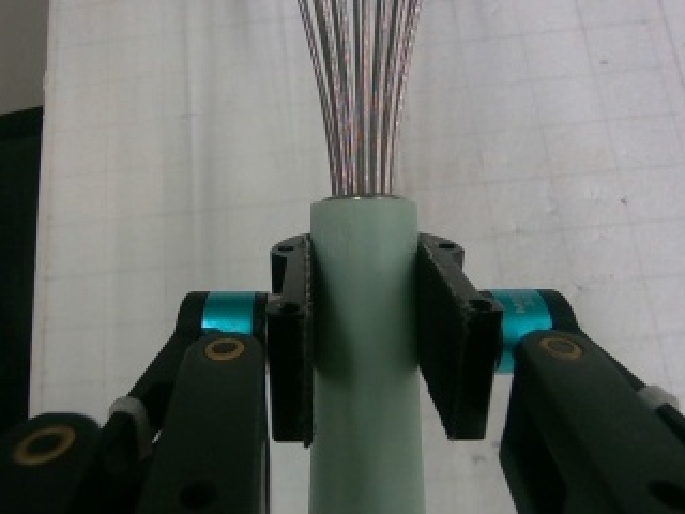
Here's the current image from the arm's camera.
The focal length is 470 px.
### At what distance from the camera does the spot at pixel (422, 354) appear? Give it in mm. Number only.
90

### I need to know: is the spot at pixel (609, 345) over 270 mm from the camera?
No

### Find the distance between the spot at pixel (105, 170) and the camera. Give it in mm. Number only.
175

### Need depth of the spot at pixel (347, 397) from the camera. Give it in mm. Number only.
87

### Let me know the depth of the spot at pixel (409, 311). Give it in mm. Number only.
92

### Range to the spot at pixel (108, 56)? Give it in mm. Number only.
186

